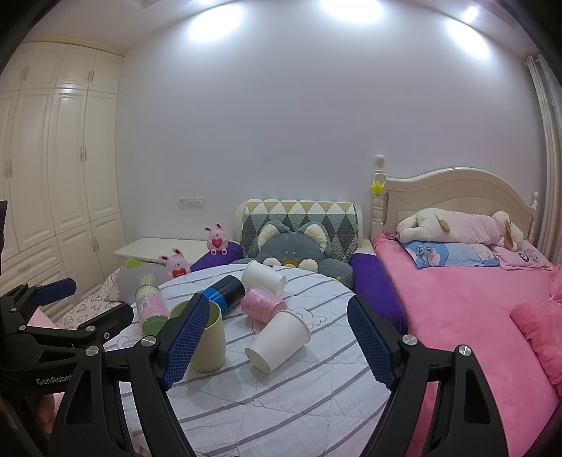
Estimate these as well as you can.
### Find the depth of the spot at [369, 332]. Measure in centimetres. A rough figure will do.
9 cm

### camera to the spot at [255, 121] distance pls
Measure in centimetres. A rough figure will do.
121 cm

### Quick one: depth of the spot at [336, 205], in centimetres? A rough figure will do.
122 cm

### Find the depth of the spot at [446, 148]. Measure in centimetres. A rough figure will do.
98 cm

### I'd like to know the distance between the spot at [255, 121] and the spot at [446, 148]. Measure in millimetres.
1264 mm

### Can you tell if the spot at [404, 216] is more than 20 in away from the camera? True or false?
true

